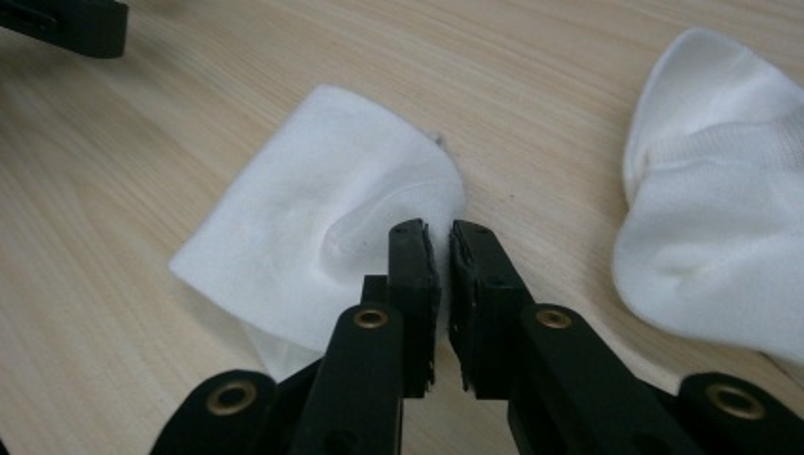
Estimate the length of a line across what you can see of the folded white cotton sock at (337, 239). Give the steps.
Physical span ≈ 6.6 cm
Edges: (258, 331), (427, 136)
Apparent span = √((427 - 258)² + (331 - 136)²) = 258 px
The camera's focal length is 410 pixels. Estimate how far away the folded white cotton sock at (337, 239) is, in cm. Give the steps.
Distance from the camera = focal length × physical span / apparent span = 410 × 6.6 / 258 = 10.5 cm
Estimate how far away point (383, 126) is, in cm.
11.6
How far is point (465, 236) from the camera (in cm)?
9.1
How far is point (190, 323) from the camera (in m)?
0.137
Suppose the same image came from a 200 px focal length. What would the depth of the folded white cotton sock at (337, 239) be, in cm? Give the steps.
Distance from the camera = focal length × physical span / apparent span = 200 × 6.6 / 258 = 5.1 cm
